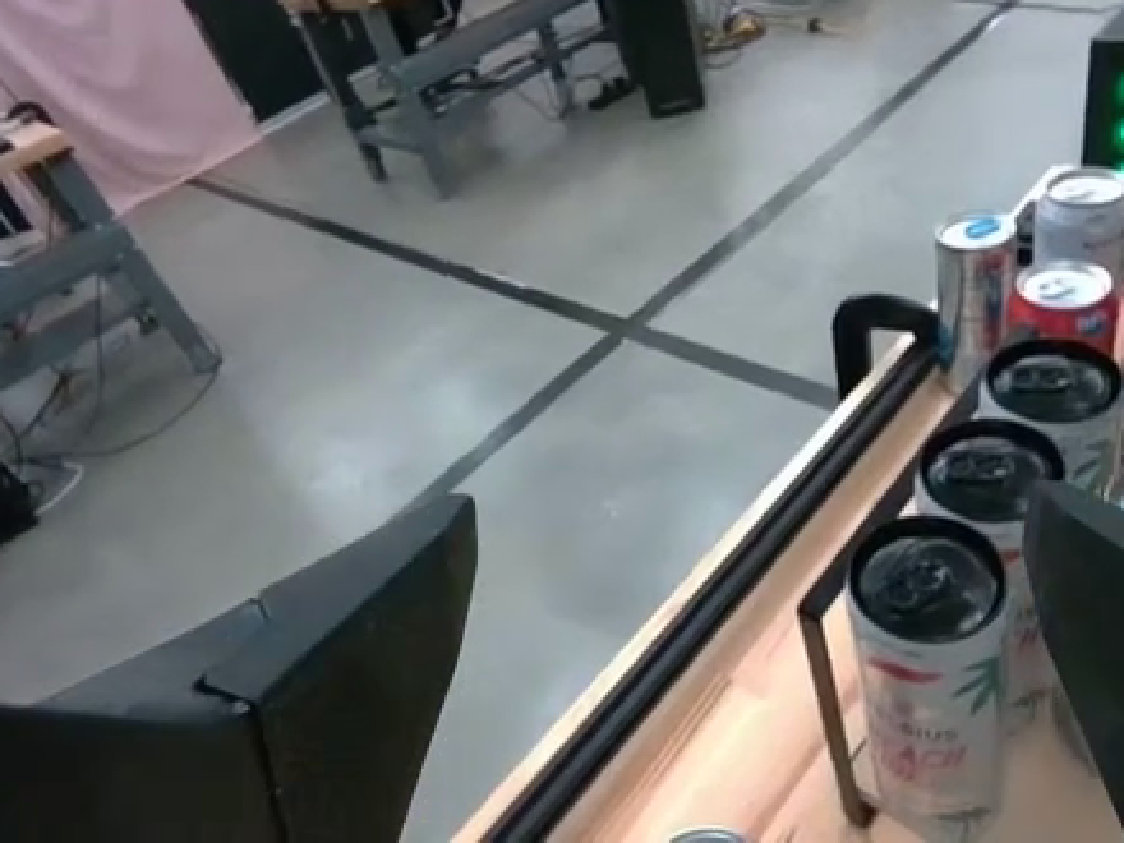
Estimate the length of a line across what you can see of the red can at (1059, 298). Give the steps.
True size ≈ 6.3 cm
Opposite edges: (1014, 286), (1118, 314)
Size in pixels = √((1118 - 1014)² + (314 - 286)²) = 108 px
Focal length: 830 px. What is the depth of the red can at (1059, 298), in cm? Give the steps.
Depth = focal length × true size / size in pixels = 830 × 6.3 / 108 = 48.4 cm
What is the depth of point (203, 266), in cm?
344.4
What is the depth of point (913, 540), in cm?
30.5
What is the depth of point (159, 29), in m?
3.955
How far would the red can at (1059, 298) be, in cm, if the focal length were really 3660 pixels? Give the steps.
Depth = focal length × true size / size in pixels = 3660 × 6.3 / 108 = 213.5 cm
